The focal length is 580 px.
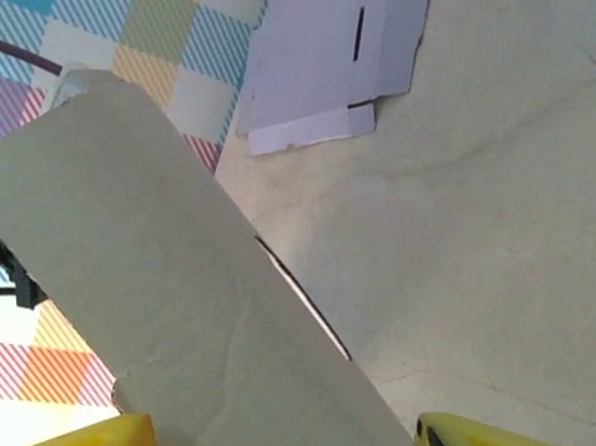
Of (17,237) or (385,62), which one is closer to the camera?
(17,237)

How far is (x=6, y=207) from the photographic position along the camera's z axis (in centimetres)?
9.6

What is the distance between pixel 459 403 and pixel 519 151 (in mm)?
158

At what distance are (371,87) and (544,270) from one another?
23.0cm

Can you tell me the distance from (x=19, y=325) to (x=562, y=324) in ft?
2.339

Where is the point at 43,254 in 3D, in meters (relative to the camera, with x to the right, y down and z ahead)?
(-0.043, 0.005, 0.097)

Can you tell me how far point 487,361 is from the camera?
1.132 feet

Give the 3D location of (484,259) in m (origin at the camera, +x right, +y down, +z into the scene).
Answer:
(0.115, 0.023, 0.365)

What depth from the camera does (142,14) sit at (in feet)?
2.478

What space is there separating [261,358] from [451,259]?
30.4 cm

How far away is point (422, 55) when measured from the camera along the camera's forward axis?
1.522 ft

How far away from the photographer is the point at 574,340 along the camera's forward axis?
0.992 feet

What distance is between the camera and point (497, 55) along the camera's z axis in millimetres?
394

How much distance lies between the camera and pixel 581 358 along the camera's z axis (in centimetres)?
29.7

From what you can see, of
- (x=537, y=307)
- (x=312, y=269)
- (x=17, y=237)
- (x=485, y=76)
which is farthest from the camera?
(x=312, y=269)

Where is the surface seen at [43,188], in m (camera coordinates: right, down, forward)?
(-0.043, -0.006, 0.097)

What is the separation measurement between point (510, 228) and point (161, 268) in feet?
0.963

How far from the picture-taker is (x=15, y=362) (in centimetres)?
79.6

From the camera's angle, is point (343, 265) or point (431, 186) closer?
point (431, 186)

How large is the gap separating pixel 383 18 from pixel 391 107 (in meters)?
0.078

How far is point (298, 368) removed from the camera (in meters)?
0.105

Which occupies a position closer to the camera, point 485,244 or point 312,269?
point 485,244

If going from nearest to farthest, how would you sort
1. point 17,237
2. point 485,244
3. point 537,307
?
point 17,237
point 537,307
point 485,244
